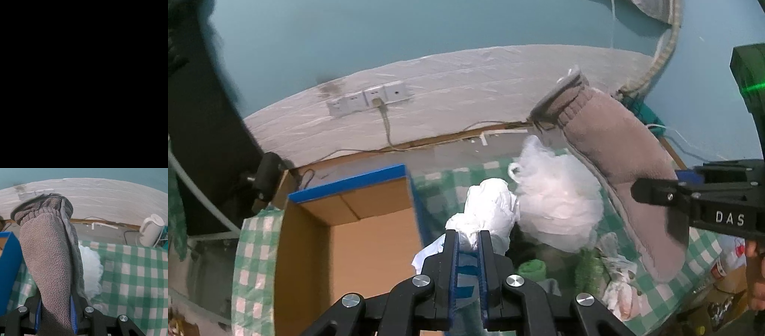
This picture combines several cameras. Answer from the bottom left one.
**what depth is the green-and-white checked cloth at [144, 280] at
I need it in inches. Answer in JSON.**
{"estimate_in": 13.6}

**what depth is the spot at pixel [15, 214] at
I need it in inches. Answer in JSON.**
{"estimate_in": 4.6}

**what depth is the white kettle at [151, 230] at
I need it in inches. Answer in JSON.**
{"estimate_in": 28.6}

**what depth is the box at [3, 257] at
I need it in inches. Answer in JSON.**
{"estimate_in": 10.5}

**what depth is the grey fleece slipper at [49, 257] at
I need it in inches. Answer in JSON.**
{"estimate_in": 4.0}

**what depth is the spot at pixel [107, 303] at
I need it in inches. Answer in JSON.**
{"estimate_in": 12.1}

